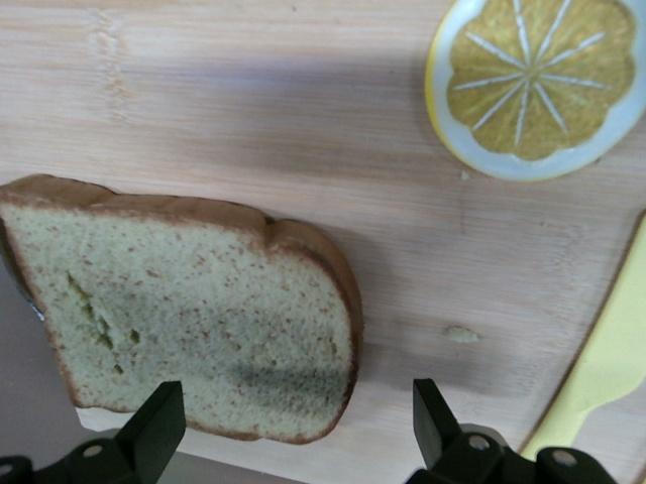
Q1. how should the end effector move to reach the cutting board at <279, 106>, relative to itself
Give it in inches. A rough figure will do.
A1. 0 in to the left, 4 in up and 1 in back

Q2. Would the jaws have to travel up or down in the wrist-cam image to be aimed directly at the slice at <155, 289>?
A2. up

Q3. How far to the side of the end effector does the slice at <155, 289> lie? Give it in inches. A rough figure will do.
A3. 2 in to the left

